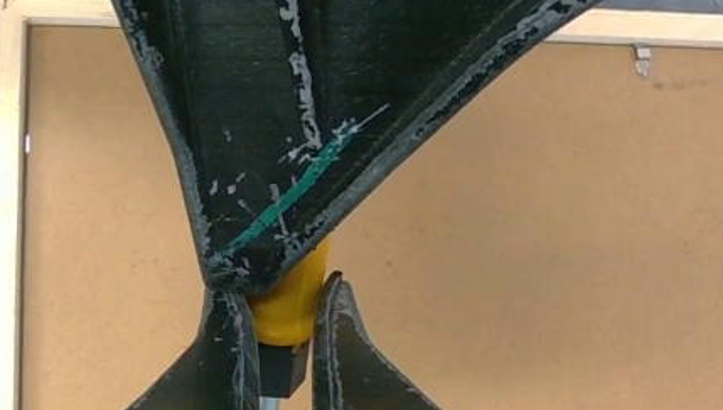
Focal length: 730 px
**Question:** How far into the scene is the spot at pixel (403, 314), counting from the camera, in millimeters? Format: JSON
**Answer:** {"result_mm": 365}

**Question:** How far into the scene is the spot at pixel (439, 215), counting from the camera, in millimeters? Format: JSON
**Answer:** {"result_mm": 377}

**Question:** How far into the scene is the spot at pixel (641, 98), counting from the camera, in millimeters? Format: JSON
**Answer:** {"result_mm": 412}

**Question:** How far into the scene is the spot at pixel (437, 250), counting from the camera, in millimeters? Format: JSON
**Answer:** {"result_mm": 374}

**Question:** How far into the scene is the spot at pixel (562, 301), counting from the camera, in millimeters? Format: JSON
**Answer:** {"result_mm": 386}

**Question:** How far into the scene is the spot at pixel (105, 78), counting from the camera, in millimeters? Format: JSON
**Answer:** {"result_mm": 339}

